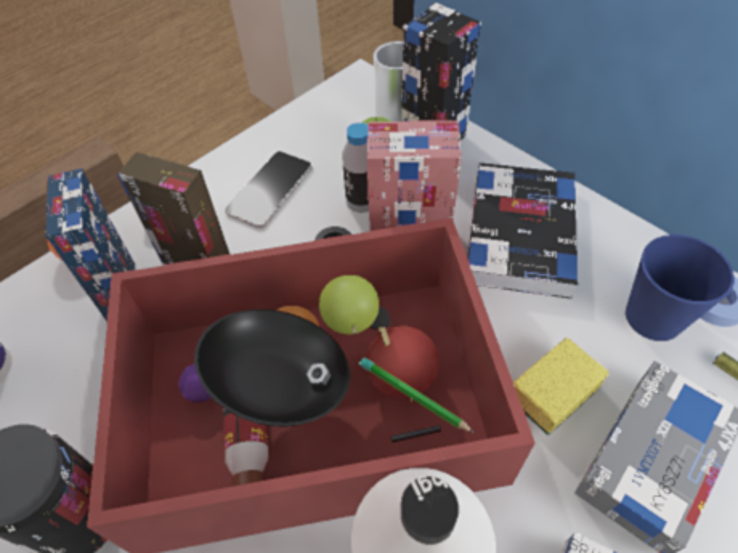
Comparing the cup near (681, 278) and the surface at (133, 531), the more distant object is the cup near (681, 278).
The z-distance from the camera to the box near (85, 236) is 610 mm.
The estimated depth of the bowl near (270, 367) from the camera is 622 mm.
Seen from the camera, the surface at (363, 483) lies at a depth of 531 mm.
The distance between the lens and the surface at (369, 454) is 642 mm.
Seen from the camera, the surface at (188, 188) lies at a depth of 644 mm.
In camera coordinates, the surface at (555, 363) has a depth of 659 mm.
